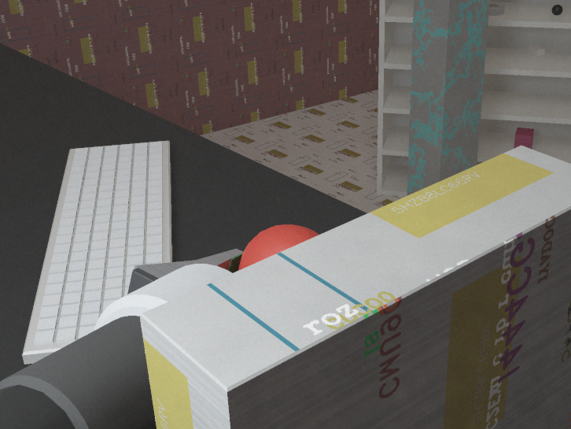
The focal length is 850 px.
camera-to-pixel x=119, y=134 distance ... 46.6 inches
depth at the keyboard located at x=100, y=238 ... 35.3 inches
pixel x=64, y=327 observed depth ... 30.0 inches
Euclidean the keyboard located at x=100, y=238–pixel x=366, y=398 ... 25.0 inches
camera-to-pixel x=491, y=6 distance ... 94.1 inches
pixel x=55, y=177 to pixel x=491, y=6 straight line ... 65.8 inches
